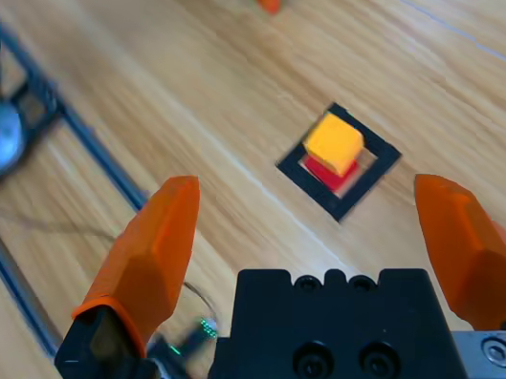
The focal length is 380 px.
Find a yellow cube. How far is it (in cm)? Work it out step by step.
Position in the image: (334, 142)
Edges: (313, 129), (355, 158)
Size in pixels = sqrt((355 - 313)^2 + (158 - 129)^2) = 51 px
Actual size ≈ 4.9 cm
Distance = focal length * actual size / size in pixels = 380 * 4.9 / 51 = 36.5 cm
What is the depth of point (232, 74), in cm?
48.9
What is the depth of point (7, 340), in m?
0.465
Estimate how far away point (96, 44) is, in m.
0.562
